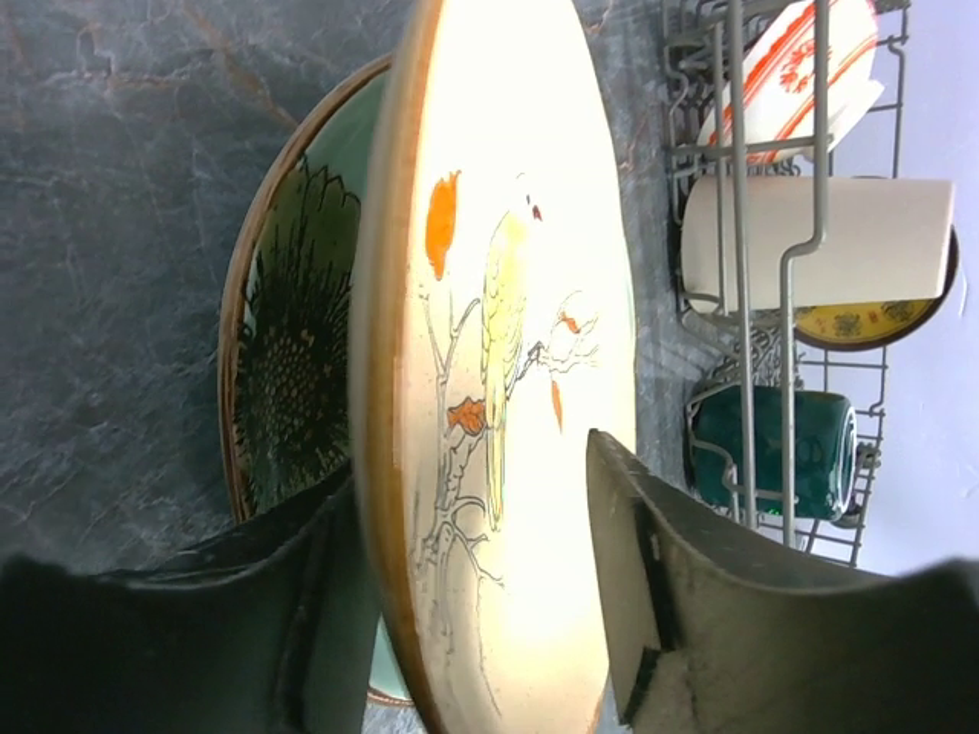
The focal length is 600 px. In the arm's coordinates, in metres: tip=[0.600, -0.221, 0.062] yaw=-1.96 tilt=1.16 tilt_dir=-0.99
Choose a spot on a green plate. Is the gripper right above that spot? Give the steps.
Green plate: pixel (291, 352)
Where the gripper would land: (370, 430)
Error right in the image: about -0.036 m
Error up in the image: about 0.023 m
Image right, in the arm's axes = (cos(yaw), sin(yaw)) = (cos(-1.96), sin(-1.96)) = (-0.379, -0.925)
Image up, in the arm's axes = (-sin(yaw), cos(yaw)) = (0.925, -0.379)
Move = error right * image right + error up * image up = -0.036 * (-0.379, -0.925) + 0.023 * (0.925, -0.379) = (0.035, 0.025) m
Goal = tip + move = (0.600, -0.221) + (0.035, 0.025) = (0.635, -0.196) m
Length of the move = sqrt(0.035^2 + 0.025^2) = 0.043 m
Lined up (within 0.02 m)? 0.043 >= 0.02, so no
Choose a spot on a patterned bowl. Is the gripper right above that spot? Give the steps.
Patterned bowl: pixel (797, 61)
Where the gripper would land: (370, 430)
Error right in the image: about 0.212 m
Error up in the image: about 0.168 m
Image right, in the arm's axes = (cos(yaw), sin(yaw)) = (cos(-1.96), sin(-1.96)) = (-0.379, -0.925)
Image up, in the arm's axes = (-sin(yaw), cos(yaw)) = (0.925, -0.379)
Move = error right * image right + error up * image up = 0.212 * (-0.379, -0.925) + 0.168 * (0.925, -0.379) = (0.075, -0.260) m
Goal = tip + move = (0.600, -0.221) + (0.075, -0.260) = (0.675, -0.481) m
Length of the move = sqrt(0.075^2 + (-0.260)^2) = 0.271 m
Lined up (within 0.02 m)? 0.271 >= 0.02, so no
